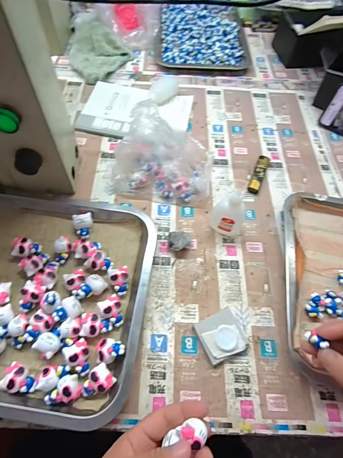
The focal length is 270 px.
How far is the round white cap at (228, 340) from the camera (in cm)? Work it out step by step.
Endpoints: (226, 324), (226, 352)
Physical size: about 3.2 cm
Apparent size = 352 - 324 = 28 px
Depth = focal length * physical size / apparent size = 270 * 3.2 / 28 = 30.9 cm
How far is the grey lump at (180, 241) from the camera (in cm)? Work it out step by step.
Endpoints: (167, 241), (192, 241)
Physical size: about 3.4 cm
Apparent size = 192 - 167 = 25 px
Depth = focal length * physical size / apparent size = 270 * 3.4 / 25 = 36.7 cm
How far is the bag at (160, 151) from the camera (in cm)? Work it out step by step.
Endpoints: (152, 101), (152, 196)
Physical size: about 14.4 cm
Apparent size = 196 - 101 = 95 px
Depth = focal length * physical size / apparent size = 270 * 14.4 / 95 = 40.9 cm
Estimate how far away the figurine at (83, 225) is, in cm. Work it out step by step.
Endpoints: (82, 213), (82, 239)
Physical size: about 3.6 cm
Apparent size = 239 - 213 = 26 px
Depth = focal length * physical size / apparent size = 270 * 3.6 / 26 = 37.4 cm
